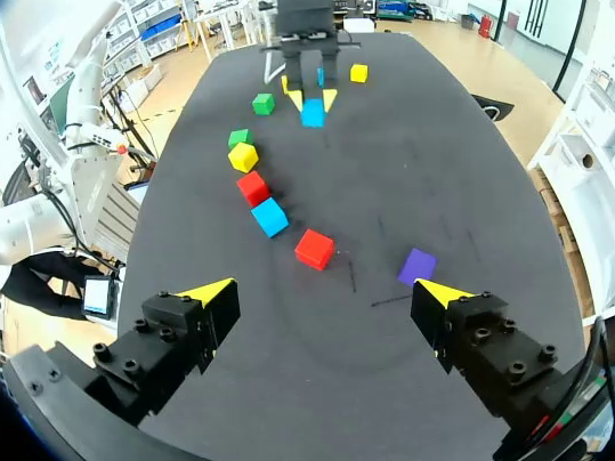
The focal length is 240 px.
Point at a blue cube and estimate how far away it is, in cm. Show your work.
Position in the image: (269, 215)
Opposite edges: (261, 204), (280, 230)
Span in the image = √((280 - 261)² + (230 - 204)²) = 32 px
Real span ≈ 3.8 cm
Depth = focal length × real span / span in the image = 240 × 3.8 / 32 = 28.5 cm
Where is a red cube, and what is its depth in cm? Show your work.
Position in the image: (315, 249)
Opposite edges: (299, 242), (330, 257)
Span in the image = √((330 - 299)² + (257 - 242)²) = 34 px
Real span ≈ 3.6 cm
Depth = focal length × real span / span in the image = 240 × 3.6 / 34 = 25.4 cm
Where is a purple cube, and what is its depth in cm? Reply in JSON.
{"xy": [419, 266], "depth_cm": 22.9}
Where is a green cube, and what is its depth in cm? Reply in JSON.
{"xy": [264, 103], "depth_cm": 40.4}
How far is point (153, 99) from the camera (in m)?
2.109
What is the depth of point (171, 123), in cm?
174.9
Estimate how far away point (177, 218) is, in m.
0.306
